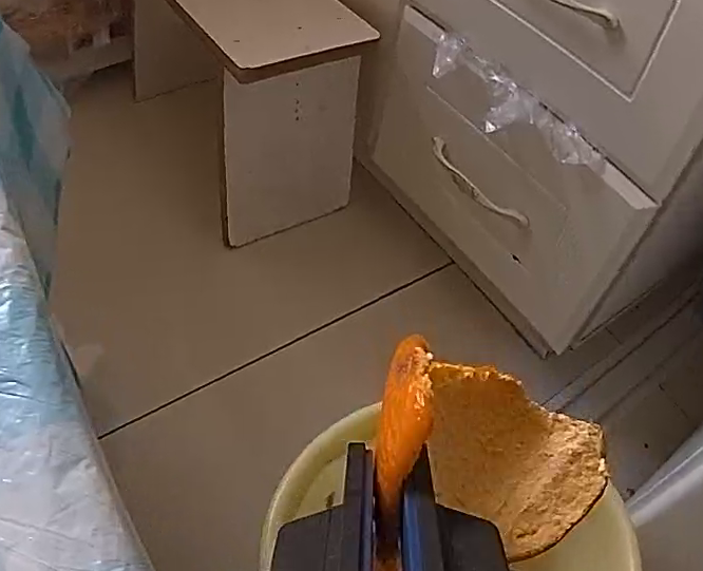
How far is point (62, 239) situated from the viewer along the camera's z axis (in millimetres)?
753

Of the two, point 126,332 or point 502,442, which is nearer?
point 502,442

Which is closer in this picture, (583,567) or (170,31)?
(583,567)

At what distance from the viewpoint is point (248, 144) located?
68.4 cm

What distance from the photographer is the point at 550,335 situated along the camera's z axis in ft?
2.129

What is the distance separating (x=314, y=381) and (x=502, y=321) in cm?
24.6

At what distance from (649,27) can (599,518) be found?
0.346m

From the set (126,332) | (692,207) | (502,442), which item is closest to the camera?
(502,442)

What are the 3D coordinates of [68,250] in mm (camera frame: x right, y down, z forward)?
(-346, -44, 743)

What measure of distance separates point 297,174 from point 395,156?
4.61 inches

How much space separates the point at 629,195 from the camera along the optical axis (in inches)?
19.58

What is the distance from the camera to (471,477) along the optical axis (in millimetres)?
144

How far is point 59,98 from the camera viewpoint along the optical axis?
577mm

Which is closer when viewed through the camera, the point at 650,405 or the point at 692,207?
the point at 692,207

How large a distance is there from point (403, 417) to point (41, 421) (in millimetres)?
121

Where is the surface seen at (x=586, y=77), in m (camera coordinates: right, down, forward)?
(0.189, -0.170, 0.485)

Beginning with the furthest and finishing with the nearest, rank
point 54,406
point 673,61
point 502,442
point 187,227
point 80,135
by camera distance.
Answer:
1. point 80,135
2. point 187,227
3. point 673,61
4. point 54,406
5. point 502,442

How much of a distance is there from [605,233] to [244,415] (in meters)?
0.391

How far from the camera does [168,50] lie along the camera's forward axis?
0.888 m

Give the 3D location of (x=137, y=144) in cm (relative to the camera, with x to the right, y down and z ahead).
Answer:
(-30.4, -20.1, 87.6)

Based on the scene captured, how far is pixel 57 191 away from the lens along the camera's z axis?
0.552m

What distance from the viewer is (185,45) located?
900mm

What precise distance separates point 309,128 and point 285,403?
30.4 centimetres
